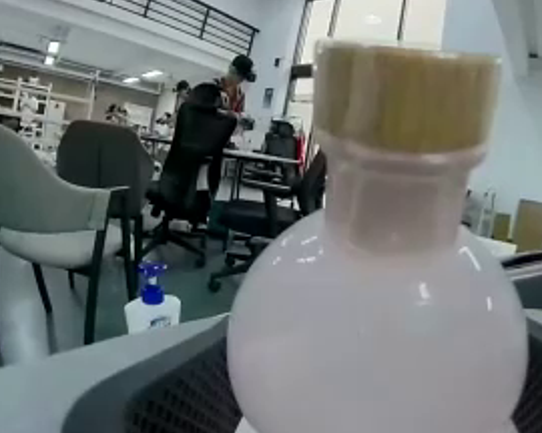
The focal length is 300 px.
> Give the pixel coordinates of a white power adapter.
No white power adapter in this image
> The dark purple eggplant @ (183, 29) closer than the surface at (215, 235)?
Not in frame
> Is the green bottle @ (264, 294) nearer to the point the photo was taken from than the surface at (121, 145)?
Green bottle not found
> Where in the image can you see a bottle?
(378, 343)
